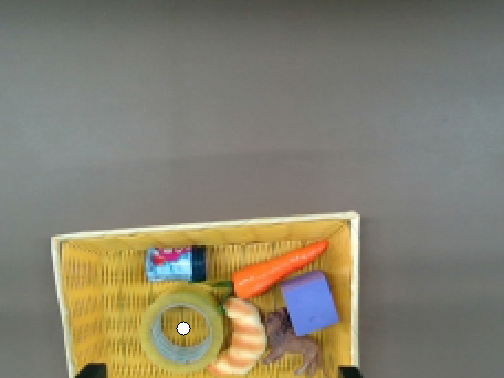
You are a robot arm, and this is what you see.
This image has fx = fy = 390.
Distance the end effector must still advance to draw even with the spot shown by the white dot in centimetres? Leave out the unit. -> 39.6
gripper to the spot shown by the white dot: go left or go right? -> left
